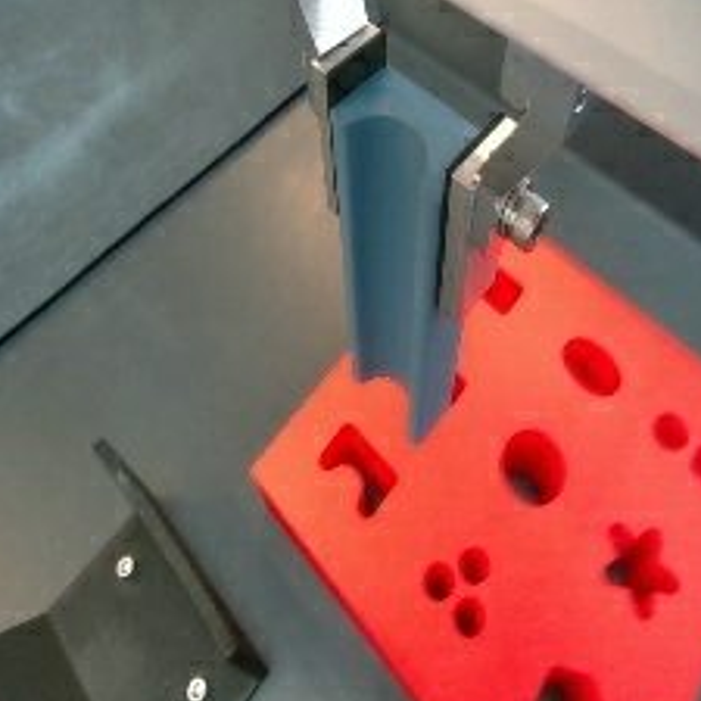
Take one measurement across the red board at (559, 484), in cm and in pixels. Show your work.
True size ≈ 23.0 cm
Edges: (401, 681), (675, 341)
Apparent size = √((675 − 401)² + (681 − 341)²) = 437 px
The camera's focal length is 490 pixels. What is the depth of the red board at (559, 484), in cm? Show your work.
Distance = focal length × true size ÷ apparent size = 490 × 23.0 ÷ 437 = 25.8 cm
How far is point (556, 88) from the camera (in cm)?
9.1
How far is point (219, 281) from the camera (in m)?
0.40
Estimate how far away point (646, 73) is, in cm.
6.6
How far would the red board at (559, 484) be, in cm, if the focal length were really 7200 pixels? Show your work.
Distance = focal length × true size ÷ apparent size = 7200 × 23.0 ÷ 437 = 378.9 cm
